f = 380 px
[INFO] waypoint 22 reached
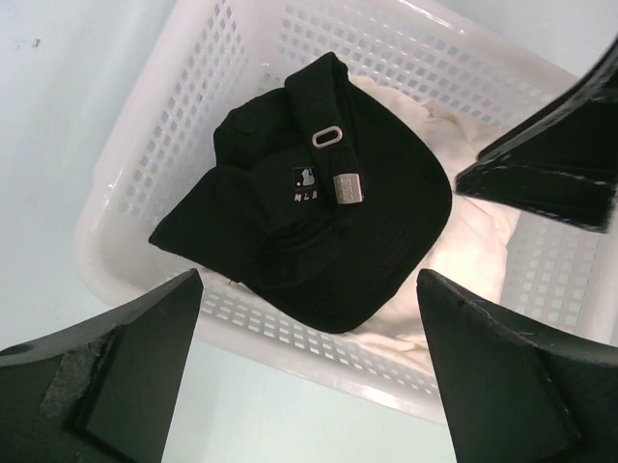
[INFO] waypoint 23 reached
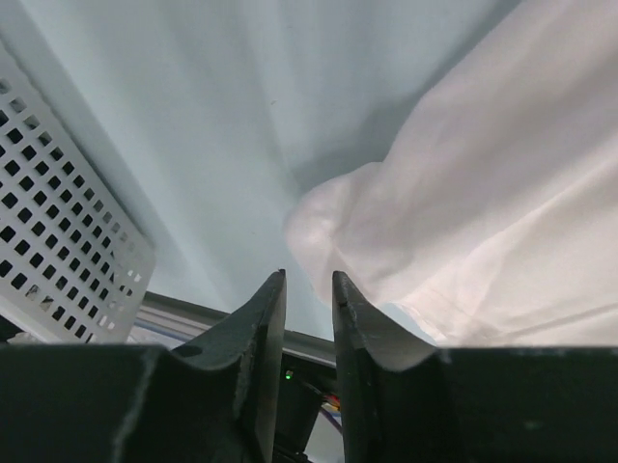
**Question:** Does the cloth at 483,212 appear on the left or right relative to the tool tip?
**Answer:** Right

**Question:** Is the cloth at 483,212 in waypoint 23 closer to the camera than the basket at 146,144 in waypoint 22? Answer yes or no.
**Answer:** Yes

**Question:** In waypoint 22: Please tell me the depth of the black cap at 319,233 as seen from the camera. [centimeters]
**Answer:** 25.1 cm

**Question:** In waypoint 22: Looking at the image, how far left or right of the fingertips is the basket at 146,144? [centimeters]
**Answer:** Left: 10.2 cm

